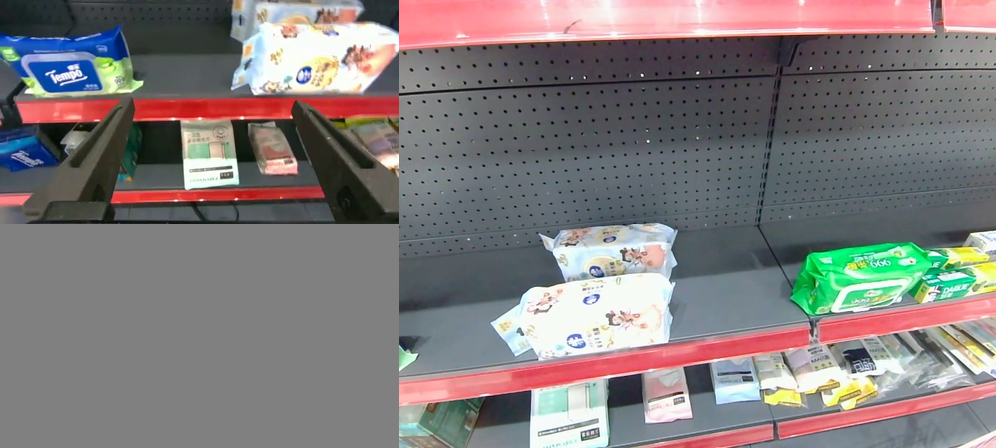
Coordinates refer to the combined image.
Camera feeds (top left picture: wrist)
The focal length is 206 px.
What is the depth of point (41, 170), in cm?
66.7
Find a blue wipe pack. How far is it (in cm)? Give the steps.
Pixel: (71, 62)
Endpoints: (69, 37), (73, 96)
Span in the image = sqrt((73 - 69)**2 + (96 - 37)**2) = 59 px
Actual span ~ 9.5 cm
Distance = focal length * actual span / span in the image = 206 * 9.5 / 59 = 33.2 cm
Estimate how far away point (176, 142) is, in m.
0.762
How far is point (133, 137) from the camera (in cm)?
67.1
